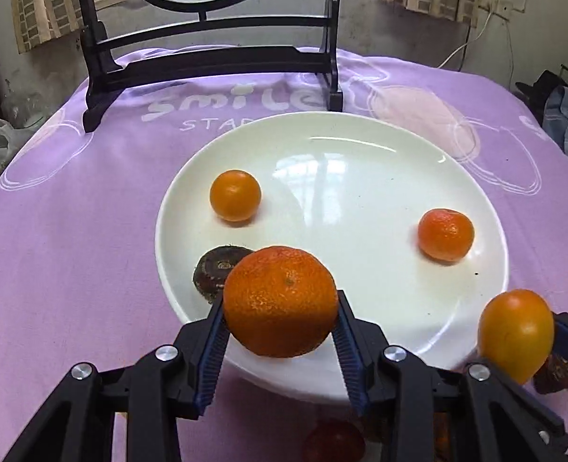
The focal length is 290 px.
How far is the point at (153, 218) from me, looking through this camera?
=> Around 221 mm
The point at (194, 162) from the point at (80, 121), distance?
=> Around 276 mm
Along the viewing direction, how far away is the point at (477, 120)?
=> Around 335 mm
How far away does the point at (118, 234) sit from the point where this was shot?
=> Around 210 mm
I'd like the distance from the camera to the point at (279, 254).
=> Around 107 mm
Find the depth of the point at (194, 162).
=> Around 223 mm
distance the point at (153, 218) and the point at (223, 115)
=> Around 159 mm
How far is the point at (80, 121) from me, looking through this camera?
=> Around 333 mm
